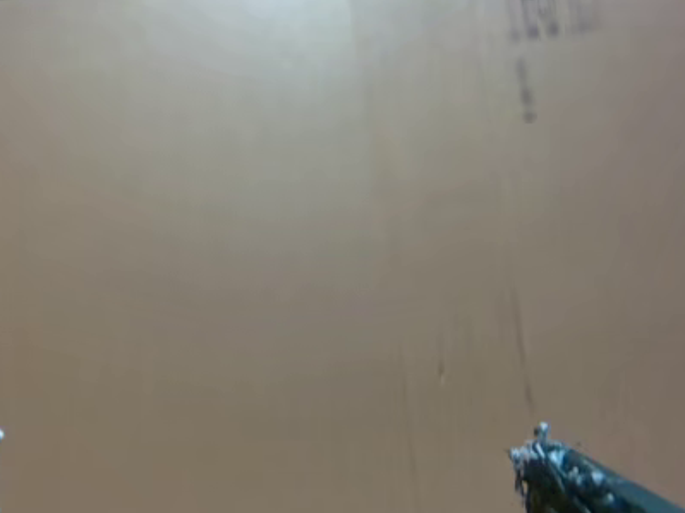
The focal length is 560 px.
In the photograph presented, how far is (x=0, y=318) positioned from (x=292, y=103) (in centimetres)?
42.6

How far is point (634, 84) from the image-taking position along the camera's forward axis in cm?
72.8

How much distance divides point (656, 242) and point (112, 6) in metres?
0.710

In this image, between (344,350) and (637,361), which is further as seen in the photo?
(637,361)

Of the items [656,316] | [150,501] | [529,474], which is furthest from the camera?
[656,316]

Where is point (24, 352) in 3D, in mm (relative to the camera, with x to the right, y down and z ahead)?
(-367, 111, 598)

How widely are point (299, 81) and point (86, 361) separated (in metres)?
0.414

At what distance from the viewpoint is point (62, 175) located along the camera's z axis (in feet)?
2.033

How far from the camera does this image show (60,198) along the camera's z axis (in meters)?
0.618

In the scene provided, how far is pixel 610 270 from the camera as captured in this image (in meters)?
0.708

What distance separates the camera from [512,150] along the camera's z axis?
70.1cm

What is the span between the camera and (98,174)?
626mm

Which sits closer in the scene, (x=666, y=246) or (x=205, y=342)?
(x=205, y=342)

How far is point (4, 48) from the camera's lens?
2.034ft

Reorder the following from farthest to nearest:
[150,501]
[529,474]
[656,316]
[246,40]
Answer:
1. [656,316]
2. [246,40]
3. [150,501]
4. [529,474]

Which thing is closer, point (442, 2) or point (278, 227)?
point (278, 227)

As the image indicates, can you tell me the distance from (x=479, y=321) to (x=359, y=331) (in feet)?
0.467

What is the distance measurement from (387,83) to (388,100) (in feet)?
0.069

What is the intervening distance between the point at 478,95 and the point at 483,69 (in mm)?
32

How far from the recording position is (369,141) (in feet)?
2.217

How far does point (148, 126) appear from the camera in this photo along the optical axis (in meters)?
0.638

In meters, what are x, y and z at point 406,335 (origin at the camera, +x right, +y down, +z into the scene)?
(0.071, 0.092, 0.666)

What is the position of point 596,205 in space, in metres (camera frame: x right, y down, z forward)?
(0.298, -0.061, 0.711)
